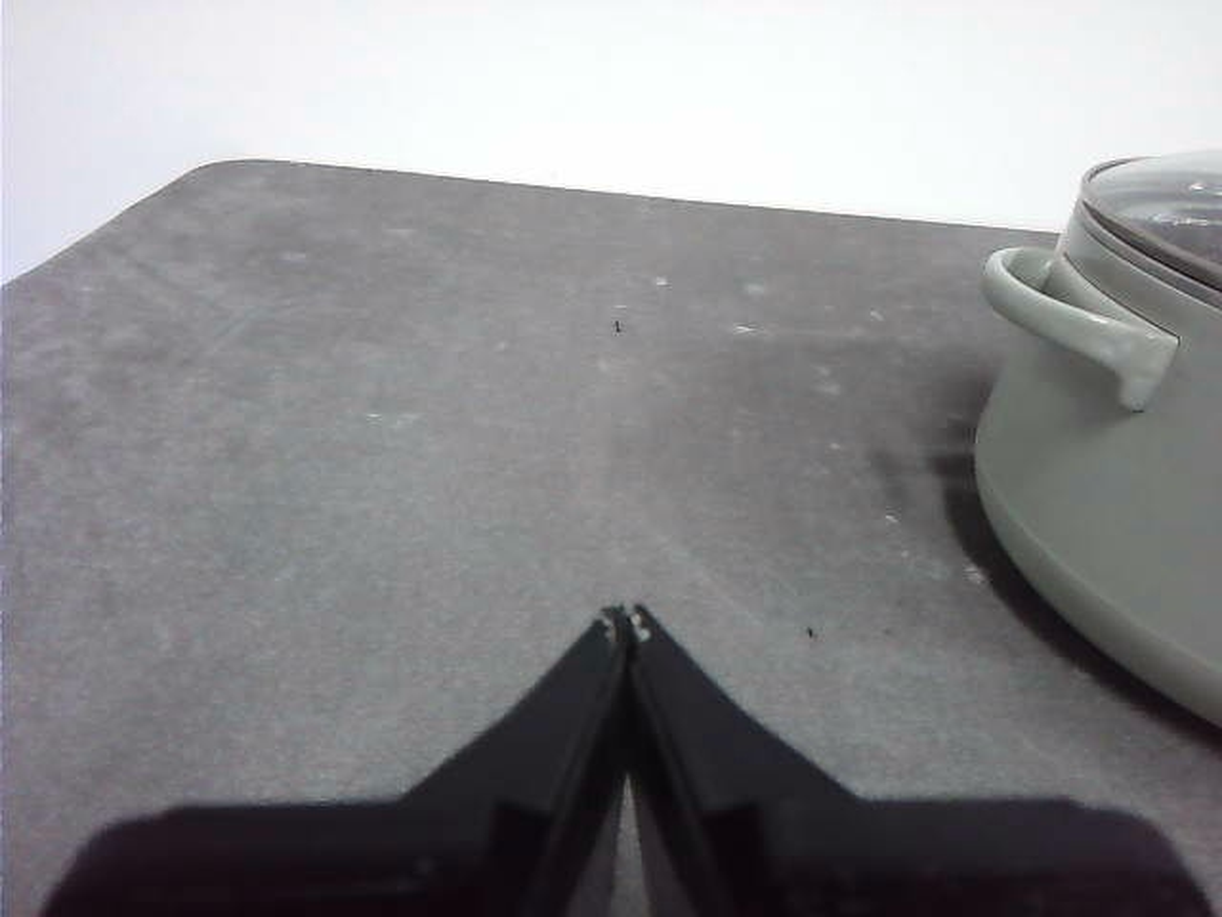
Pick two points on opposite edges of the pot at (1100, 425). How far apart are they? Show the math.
Real size ~ 18.1 cm
Edge pixels: (1098, 167), (1098, 644)
Size in the image = 644 - 167 = 477 px
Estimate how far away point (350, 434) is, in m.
0.389
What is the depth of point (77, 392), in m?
0.397
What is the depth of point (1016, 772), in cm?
26.4
